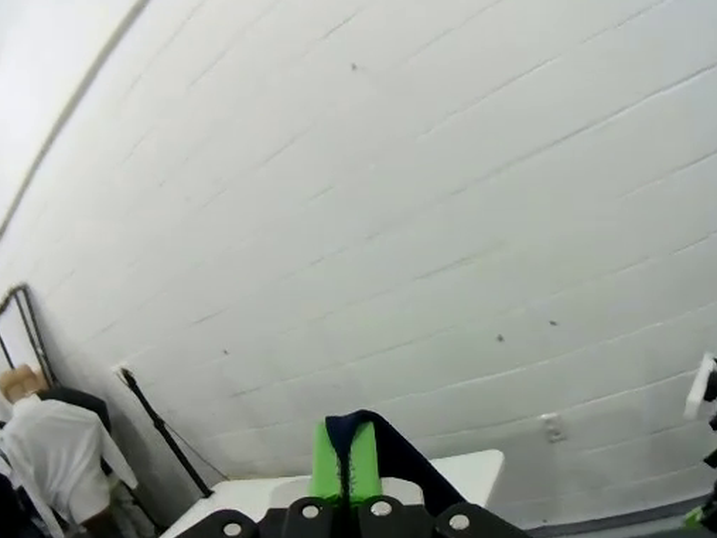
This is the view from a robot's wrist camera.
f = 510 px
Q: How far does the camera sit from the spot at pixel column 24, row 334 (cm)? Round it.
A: Estimated at 314 cm.
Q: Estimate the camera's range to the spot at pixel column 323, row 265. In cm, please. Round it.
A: The camera is 176 cm from the spot at pixel column 323, row 265.
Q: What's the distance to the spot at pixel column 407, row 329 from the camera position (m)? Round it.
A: The depth is 1.71 m.
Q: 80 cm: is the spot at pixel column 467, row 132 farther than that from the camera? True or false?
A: True.
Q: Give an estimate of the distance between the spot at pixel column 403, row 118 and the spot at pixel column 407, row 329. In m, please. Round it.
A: Estimated: 0.69 m.
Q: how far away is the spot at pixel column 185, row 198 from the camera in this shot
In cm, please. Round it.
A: The spot at pixel column 185, row 198 sits about 193 cm away.
